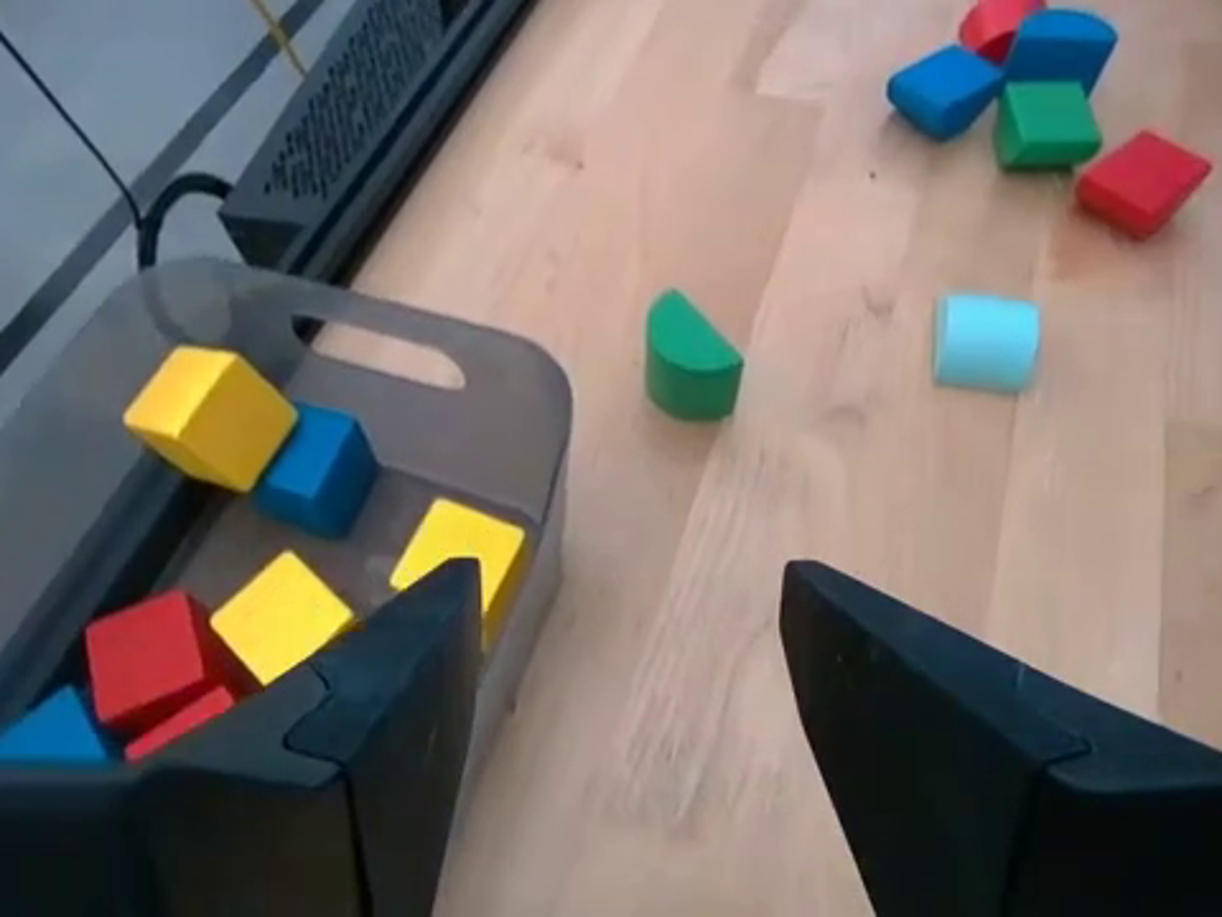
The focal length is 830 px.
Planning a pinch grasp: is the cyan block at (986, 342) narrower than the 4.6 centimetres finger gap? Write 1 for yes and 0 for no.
1
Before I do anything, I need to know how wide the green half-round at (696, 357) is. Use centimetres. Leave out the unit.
3.2
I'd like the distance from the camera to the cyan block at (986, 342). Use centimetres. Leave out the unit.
27.8
